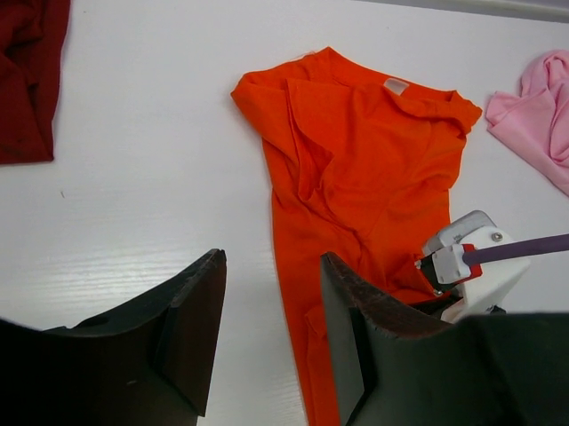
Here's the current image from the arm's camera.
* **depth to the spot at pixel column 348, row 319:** 8 cm.
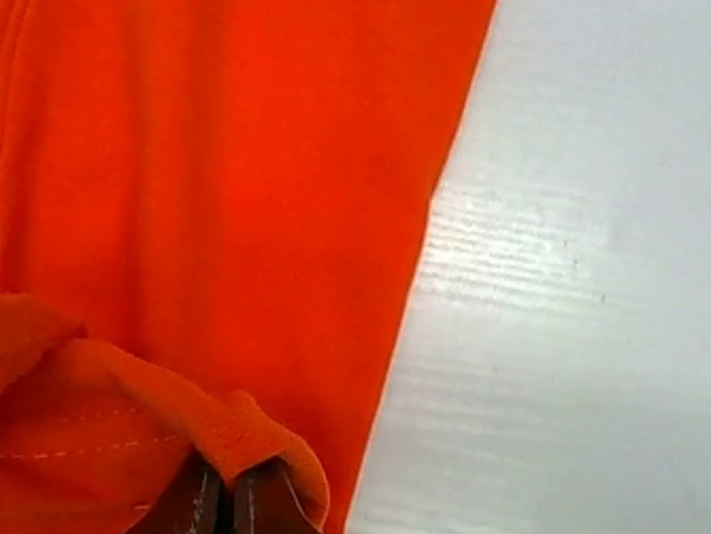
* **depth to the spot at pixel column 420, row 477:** 24 cm.
